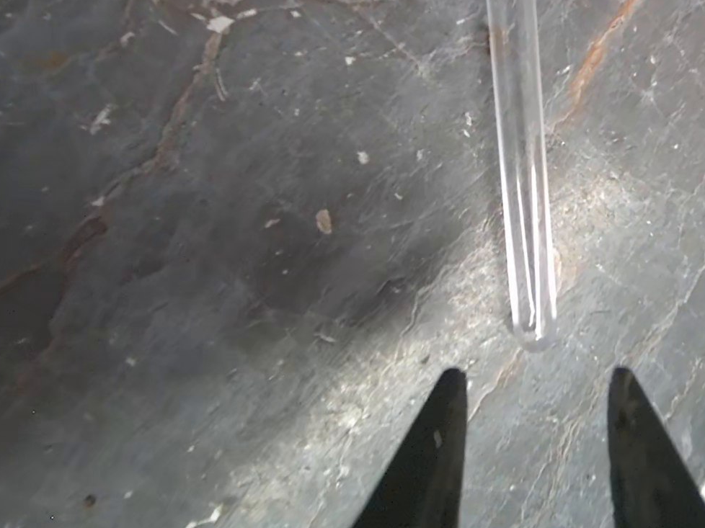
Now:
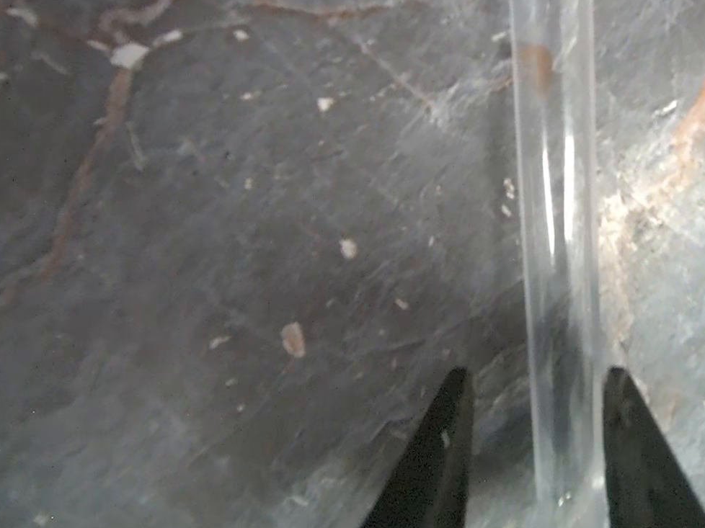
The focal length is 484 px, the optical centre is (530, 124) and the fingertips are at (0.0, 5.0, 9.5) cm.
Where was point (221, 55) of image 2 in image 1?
[282, 26]
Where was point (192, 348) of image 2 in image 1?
[253, 228]
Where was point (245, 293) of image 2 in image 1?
[291, 188]
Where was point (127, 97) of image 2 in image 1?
[217, 52]
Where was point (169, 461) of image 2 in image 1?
[232, 312]
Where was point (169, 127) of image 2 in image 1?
[245, 72]
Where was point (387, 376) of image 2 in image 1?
[387, 247]
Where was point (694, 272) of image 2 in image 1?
[585, 176]
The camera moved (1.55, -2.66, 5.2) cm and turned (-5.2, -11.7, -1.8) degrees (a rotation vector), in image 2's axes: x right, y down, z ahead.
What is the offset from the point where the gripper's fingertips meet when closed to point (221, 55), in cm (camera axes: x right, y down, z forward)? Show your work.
In image 1: (282, 26)
Lens distortion: small
Without the rotation = (282, 26) rotated by (5.2, 11.7, 1.8) degrees = (396, -17)
Parallax in x = 396 - 221 = 175 px
Pixels from centre = 396 - 530 = -134 px
Depth = (focal length · move right - pixels from centre · move ahead) / parallax = (484 · 1.55 - (-134) · 5.2) / 175 = (750.2 - (-696.8)) / 175 = 1447 / 175 = 8.3 cm
Right of the camera = (x - centre x) · depth / focal length = (221 - 530) · 8.3 / 484 = -5.3 cm
Down from the camera = (y - centre y) · depth / focal length = (55 - 124) · 8.3 / 484 = -1.2 cm
From the fingertips = (right, down, depth) - fingertips = (-5.3, -1.2, 8.3) - (0.0, 5.0, 9.5) = (-5.3, -6.2, -1.2) cm
Is that point where the fingertips would close? no
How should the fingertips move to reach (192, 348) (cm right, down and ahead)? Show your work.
In image 1: (253, 228)
Lens distortion: small
Without the rotation = (253, 228) rotated by (5.2, 11.7, 1.8) degrees = (373, 169)
Parallax in x = 373 - 192 = 181 px
Pixels from centre = 373 - 530 = -157 px
Depth = (focal length · move right - pixels from centre · move ahead) / parallax = (484 · 1.55 - (-157) · 5.2) / 181 = (750.2 - (-816.4)) / 181 = 1566.6 / 181 = 8.7 cm
Right of the camera ≈ -6.1 cm
Down from the camera ≈ 3.8 cm
From the fingertips = (right, down, depth) - fingertips = (-6.1, 3.8, 8.7) - (0.0, 5.0, 9.5) = (-6.1, -1.2, -0.8) cm
Is that point where the fingertips would close? no
